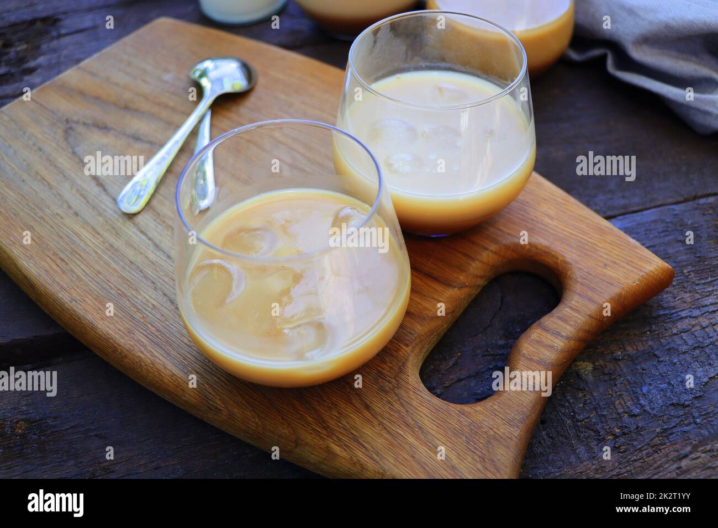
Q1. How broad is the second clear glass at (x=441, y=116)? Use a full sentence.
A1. The physical width of the second clear glass at (x=441, y=116) comes out to 9.0 cm.

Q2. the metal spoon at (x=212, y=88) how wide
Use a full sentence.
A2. The width of the metal spoon at (x=212, y=88) is 3.3 cm.

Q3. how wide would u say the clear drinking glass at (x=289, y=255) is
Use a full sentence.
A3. To grasp the clear drinking glass at (x=289, y=255), the gripper must open about 9.0 cm.

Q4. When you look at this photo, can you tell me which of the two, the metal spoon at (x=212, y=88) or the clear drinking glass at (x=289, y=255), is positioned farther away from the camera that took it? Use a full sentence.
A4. Of the metal spoon at (x=212, y=88) and the clear drinking glass at (x=289, y=255), the more distant from the viewpoint is the metal spoon.

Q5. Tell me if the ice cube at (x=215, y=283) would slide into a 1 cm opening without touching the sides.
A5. no

